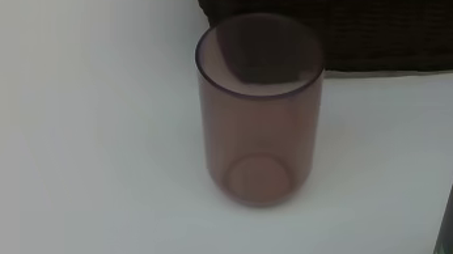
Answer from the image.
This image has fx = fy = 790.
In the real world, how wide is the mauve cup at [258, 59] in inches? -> 2.5 in.
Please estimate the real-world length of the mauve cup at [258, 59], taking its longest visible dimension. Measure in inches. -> 4.3 in.
